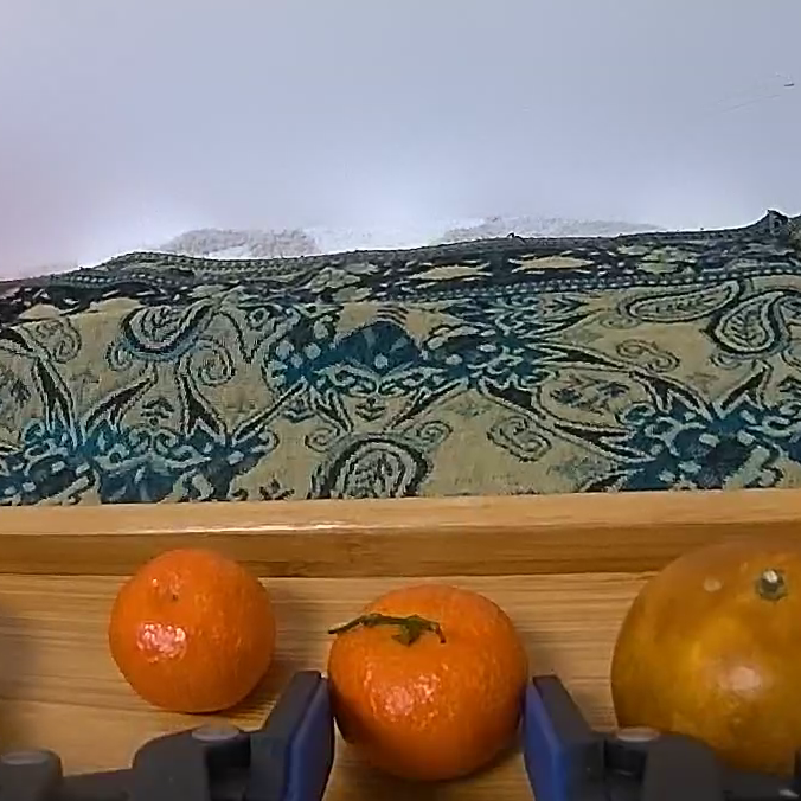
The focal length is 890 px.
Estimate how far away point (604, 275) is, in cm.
38.4
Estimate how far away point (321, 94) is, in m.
0.471
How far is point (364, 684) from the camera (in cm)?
16.2
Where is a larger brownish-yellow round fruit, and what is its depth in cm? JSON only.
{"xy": [756, 647], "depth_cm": 13.5}
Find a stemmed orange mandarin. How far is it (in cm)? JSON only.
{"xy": [428, 680], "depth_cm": 15.8}
